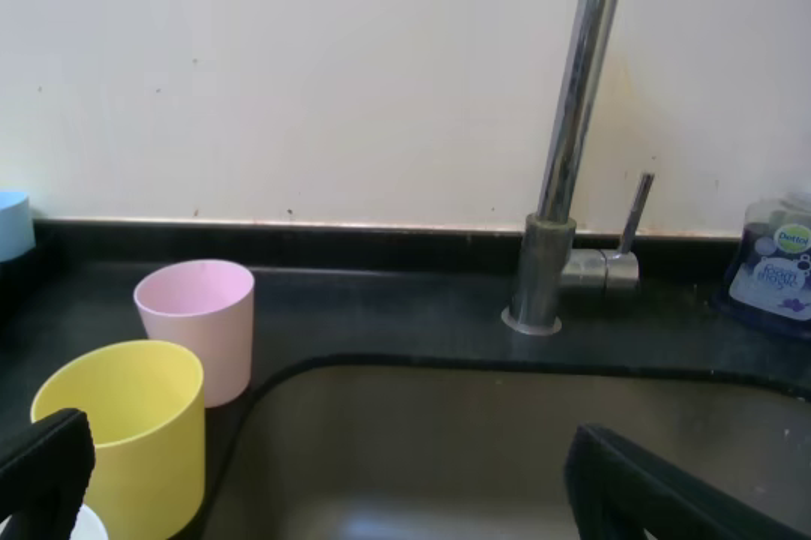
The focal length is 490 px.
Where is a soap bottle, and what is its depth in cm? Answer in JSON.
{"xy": [780, 278], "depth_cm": 40.1}
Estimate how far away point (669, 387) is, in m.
0.368
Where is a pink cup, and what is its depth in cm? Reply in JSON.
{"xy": [197, 326], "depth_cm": 29.3}
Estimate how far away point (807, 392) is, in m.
0.346
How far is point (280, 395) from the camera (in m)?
0.360
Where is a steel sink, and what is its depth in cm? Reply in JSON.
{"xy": [458, 449], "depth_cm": 40.6}
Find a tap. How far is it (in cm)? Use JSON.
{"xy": [562, 165], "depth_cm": 35.2}
